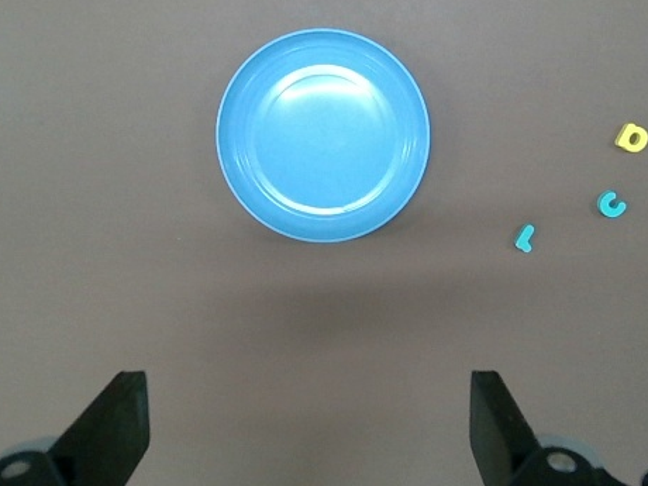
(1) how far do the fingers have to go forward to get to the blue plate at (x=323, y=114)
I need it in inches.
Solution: 14.5
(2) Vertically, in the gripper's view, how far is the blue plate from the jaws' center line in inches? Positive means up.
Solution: +3.5
